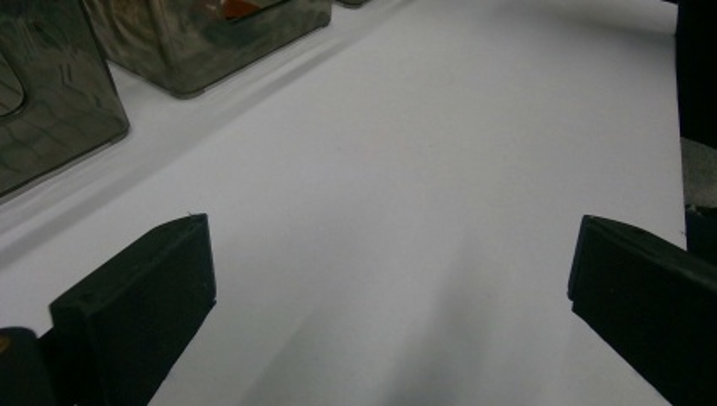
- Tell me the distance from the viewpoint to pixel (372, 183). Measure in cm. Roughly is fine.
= 18
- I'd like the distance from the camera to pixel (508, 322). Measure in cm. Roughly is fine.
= 14
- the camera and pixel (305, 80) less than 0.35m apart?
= Yes.
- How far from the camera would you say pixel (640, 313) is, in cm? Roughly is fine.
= 7
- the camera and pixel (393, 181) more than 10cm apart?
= Yes.
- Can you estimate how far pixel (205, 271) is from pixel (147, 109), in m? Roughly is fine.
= 0.16
